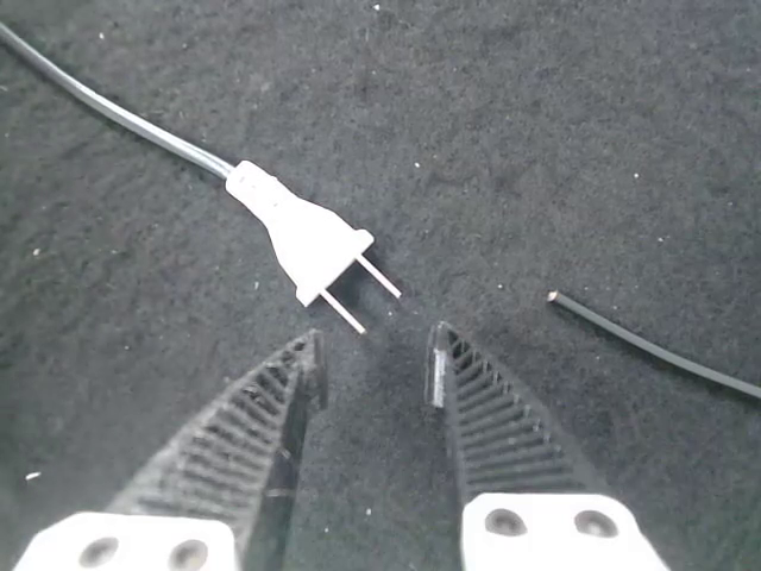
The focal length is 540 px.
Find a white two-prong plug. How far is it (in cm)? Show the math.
Position in the image: (315, 244)
Edge pixels: (290, 276), (328, 211)
Size in pixels = sqrt((328 - 290)^2 + (276 - 211)^2) = 75 px
True size ≈ 2.0 cm
Distance from the camera = focal length * true size / size in pixels = 540 * 2.0 / 75 = 14.4 cm
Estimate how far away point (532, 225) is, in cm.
14.5
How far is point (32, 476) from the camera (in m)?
0.143
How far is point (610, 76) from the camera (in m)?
0.147
